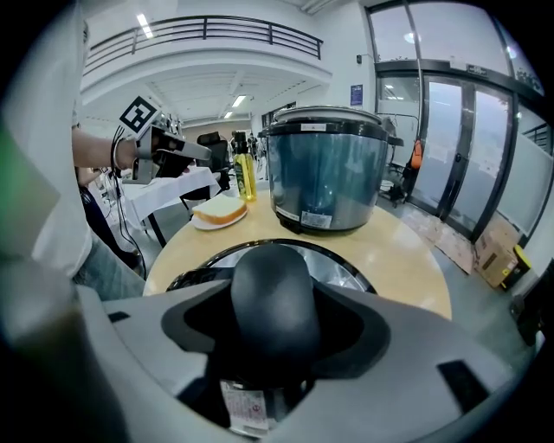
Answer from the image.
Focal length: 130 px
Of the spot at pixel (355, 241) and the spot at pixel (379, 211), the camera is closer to the spot at pixel (355, 241).
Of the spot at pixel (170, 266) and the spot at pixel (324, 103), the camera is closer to the spot at pixel (170, 266).
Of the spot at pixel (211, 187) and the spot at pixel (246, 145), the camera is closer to the spot at pixel (246, 145).
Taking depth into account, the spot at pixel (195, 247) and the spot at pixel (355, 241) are 12.8 inches apart.
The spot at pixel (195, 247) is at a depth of 9.6 inches.
